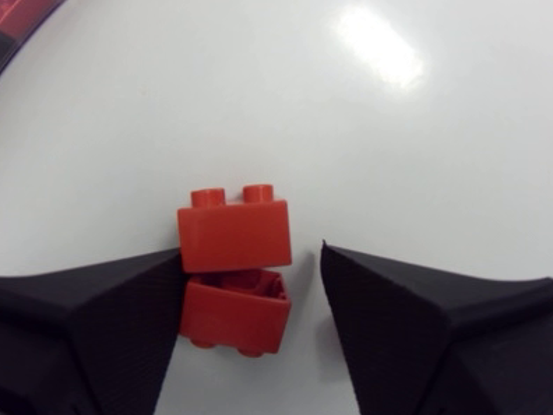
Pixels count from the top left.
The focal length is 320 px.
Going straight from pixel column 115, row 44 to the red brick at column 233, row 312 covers 11.5 centimetres.
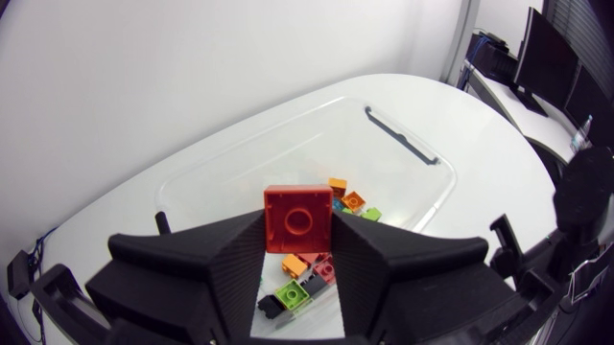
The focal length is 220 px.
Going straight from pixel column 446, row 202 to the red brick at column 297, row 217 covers 40.3 centimetres.
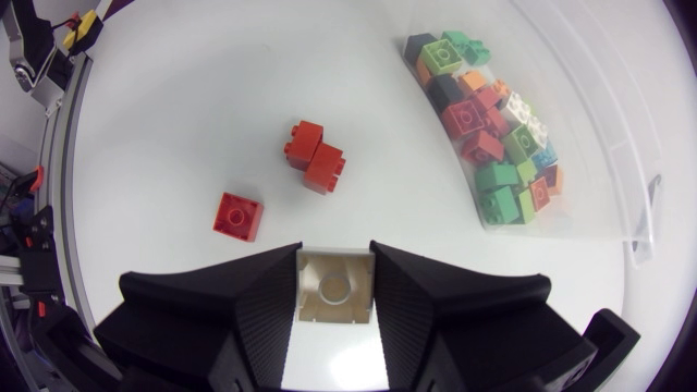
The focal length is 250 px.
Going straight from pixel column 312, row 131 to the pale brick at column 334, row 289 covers 12.9 centimetres.
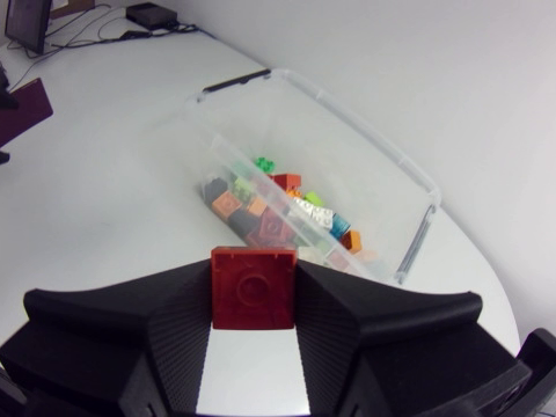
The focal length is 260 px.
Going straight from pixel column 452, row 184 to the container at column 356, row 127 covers 36.8 centimetres.
